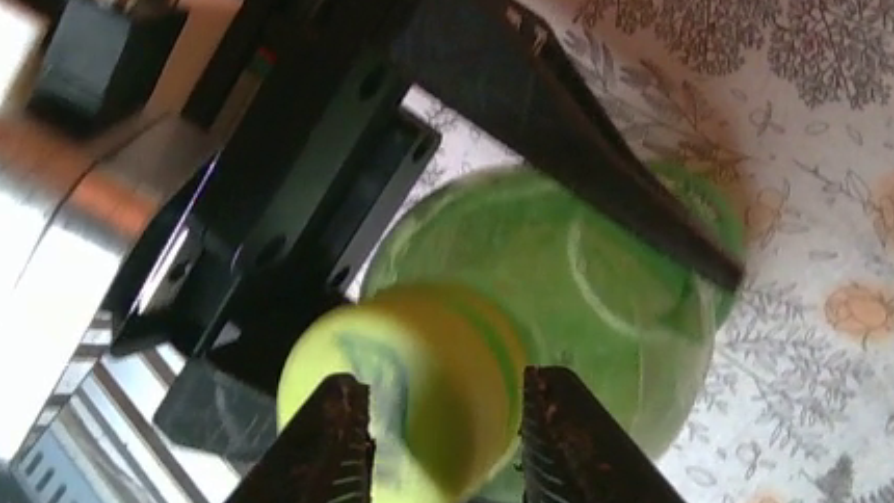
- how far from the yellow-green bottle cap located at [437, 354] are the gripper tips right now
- 8 mm
